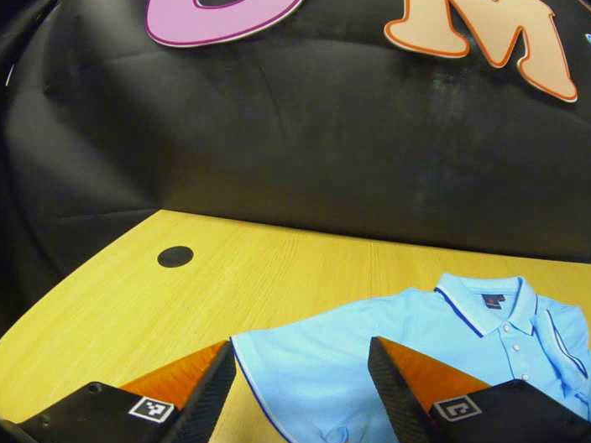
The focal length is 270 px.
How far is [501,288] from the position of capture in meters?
0.274

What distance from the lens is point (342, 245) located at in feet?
1.271

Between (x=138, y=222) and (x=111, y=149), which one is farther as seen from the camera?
(x=138, y=222)

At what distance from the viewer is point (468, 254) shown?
0.361 m

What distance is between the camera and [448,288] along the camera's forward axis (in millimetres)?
278

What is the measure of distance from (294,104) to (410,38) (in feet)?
0.600

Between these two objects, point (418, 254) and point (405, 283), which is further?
point (418, 254)

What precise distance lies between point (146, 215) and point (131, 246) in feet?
0.414

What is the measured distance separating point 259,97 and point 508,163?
1.169 feet

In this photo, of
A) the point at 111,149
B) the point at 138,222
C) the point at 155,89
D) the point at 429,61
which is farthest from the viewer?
the point at 138,222

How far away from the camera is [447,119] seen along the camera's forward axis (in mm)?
278

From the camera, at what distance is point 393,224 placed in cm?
37.9

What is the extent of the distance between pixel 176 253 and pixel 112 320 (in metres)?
0.147

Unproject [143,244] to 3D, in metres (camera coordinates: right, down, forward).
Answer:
(-0.236, 0.039, 0.369)

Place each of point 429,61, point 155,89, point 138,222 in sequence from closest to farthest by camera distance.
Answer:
point 429,61
point 155,89
point 138,222

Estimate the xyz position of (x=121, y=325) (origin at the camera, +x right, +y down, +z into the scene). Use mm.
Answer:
(-190, 126, 225)

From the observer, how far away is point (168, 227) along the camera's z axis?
0.421 m

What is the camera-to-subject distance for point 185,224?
0.431m

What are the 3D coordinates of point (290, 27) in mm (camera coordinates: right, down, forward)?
(-9, -276, 252)

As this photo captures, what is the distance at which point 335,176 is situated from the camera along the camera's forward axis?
0.359 m

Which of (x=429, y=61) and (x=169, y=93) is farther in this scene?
(x=169, y=93)

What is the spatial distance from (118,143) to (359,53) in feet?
1.339
